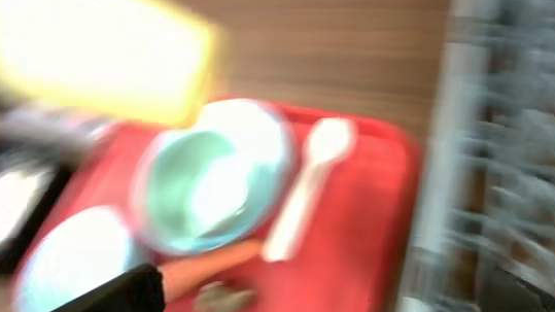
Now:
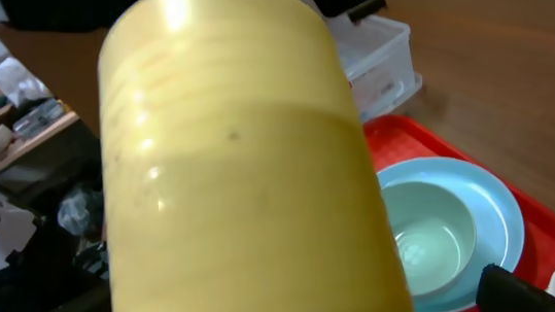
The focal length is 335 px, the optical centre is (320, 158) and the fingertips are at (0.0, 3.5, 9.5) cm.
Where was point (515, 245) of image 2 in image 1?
[281, 145]
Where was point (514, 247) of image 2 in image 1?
[281, 147]
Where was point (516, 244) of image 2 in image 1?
[281, 144]
